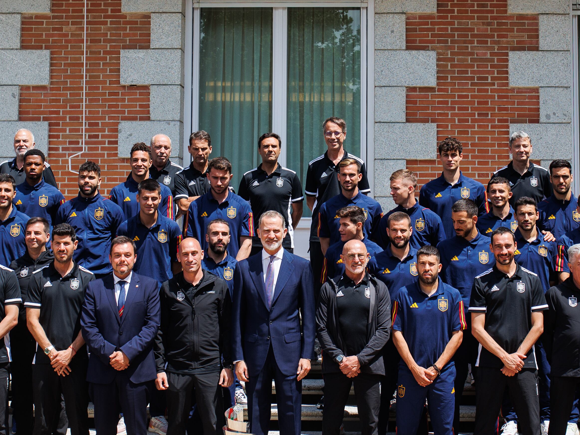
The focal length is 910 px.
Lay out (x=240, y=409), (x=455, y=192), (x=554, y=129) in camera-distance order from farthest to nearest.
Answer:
1. (x=554, y=129)
2. (x=455, y=192)
3. (x=240, y=409)

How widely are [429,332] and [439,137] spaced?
3.23 metres

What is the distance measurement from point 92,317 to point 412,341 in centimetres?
232

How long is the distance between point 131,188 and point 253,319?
2.00 m

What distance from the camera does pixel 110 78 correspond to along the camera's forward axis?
948 centimetres

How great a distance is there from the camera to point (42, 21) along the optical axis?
9.48 metres

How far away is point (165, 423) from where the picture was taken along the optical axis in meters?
7.27

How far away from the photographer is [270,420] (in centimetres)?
752

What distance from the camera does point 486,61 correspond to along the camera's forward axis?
9398 millimetres

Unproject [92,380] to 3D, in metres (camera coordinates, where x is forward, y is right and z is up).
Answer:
(6.56, -1.41, -1.16)

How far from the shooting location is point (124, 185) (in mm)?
7997

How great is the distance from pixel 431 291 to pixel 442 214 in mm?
1224

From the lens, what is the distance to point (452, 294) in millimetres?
6764

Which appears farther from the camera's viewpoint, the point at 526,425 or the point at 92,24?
the point at 92,24

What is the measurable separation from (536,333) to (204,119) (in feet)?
15.2

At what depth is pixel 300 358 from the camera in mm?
6637

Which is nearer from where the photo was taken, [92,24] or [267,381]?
[267,381]

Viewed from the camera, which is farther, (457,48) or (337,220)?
(457,48)

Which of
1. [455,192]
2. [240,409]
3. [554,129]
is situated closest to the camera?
[240,409]

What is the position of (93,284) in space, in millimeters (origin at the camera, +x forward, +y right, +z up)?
(6630, -1424, -482)

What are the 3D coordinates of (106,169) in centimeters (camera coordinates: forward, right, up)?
(949, -193, 50)

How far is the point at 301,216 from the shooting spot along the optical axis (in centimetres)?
944

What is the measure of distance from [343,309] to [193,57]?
13.9 feet
